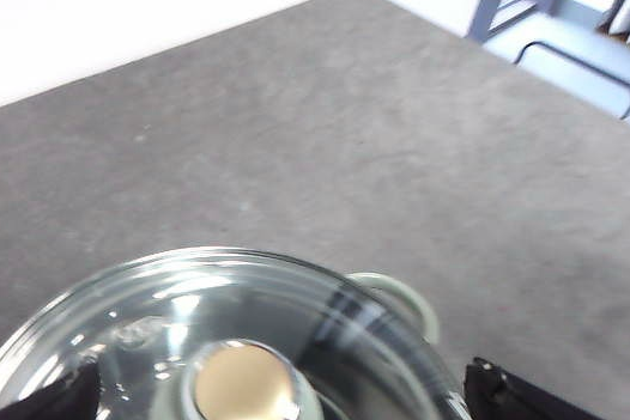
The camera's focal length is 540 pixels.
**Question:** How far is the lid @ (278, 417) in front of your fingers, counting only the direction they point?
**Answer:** approx. 0.060 m

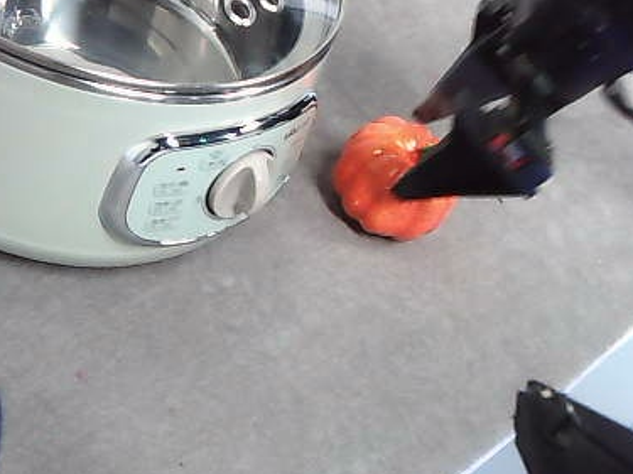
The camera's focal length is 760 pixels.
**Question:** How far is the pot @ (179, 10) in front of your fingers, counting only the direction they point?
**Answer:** approx. 0.386 m

